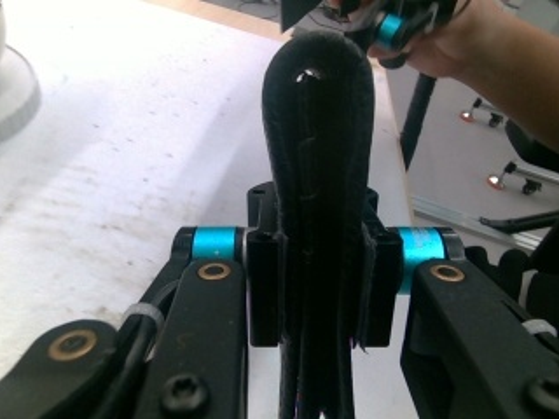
> How far is the spot at 336,264 from me, looking through this camera? Use centimeters. Number only.
8.3
> Is the spot at 552,84 farther from the camera than the spot at 116,175, or is it the other way around?
spot at 552,84
> The spot at 210,44 — depth? Use centimeters. Number only.
43.6
> The spot at 353,243 and the spot at 18,288: which is further from the camera?
spot at 18,288
> How far from the spot at 116,175 is the spot at 18,288? Use centimeters. Number only.
9.7
> How far into the scene is the spot at 306,65, counting from the camera? Use centimeters. Number only.
7.3
> how far away is the spot at 353,243 from the spot at 336,264
Use centimeters. Number only.
0.6
